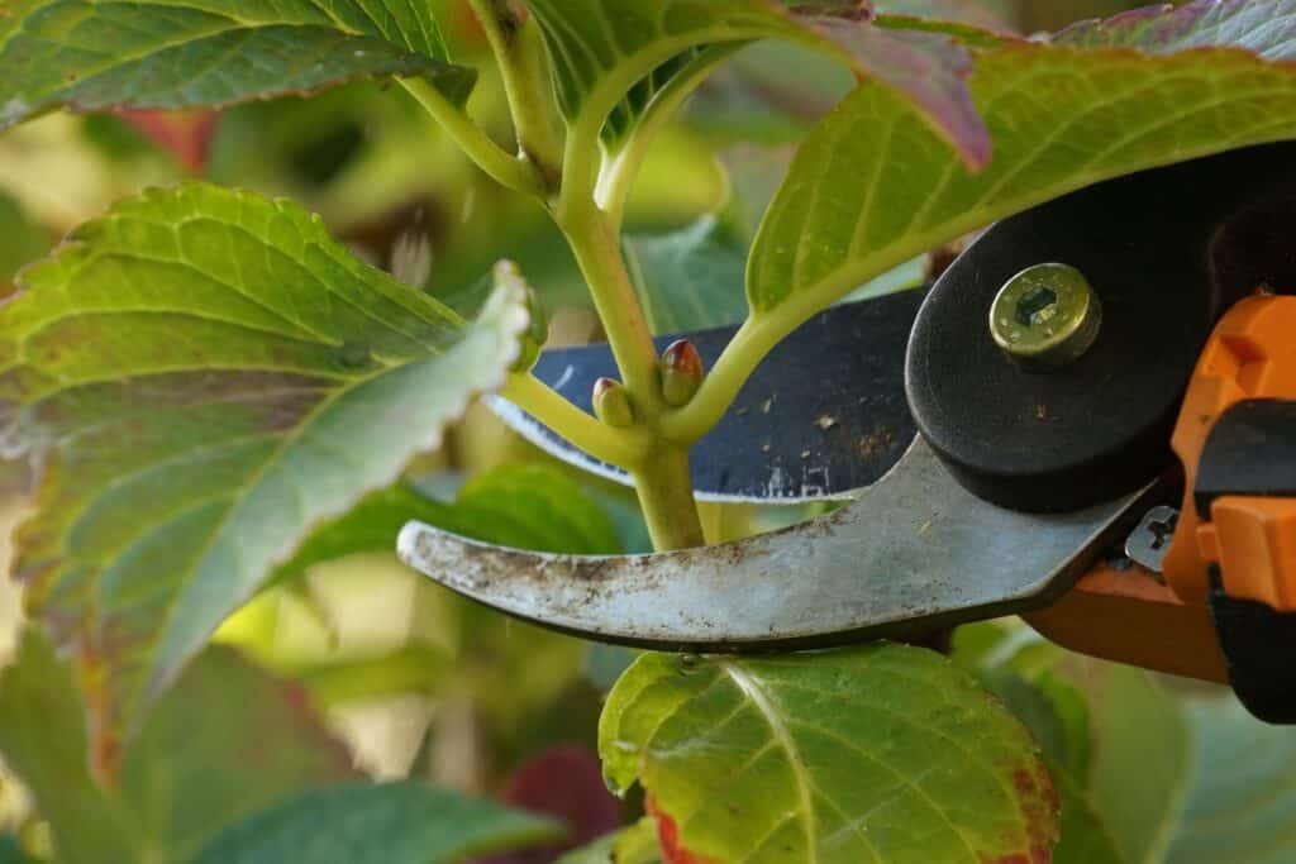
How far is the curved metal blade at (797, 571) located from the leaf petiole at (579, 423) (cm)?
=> approx. 3 cm
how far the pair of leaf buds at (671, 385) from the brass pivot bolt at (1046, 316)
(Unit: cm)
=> approx. 4 cm
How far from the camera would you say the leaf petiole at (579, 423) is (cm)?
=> approx. 23 cm
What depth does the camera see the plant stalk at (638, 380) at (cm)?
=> approx. 24 cm
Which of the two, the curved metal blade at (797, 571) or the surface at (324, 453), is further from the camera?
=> the curved metal blade at (797, 571)
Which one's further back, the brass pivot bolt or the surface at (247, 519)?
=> the brass pivot bolt
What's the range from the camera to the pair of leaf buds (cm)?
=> approx. 24 cm
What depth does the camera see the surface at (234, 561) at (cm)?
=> approx. 19 cm
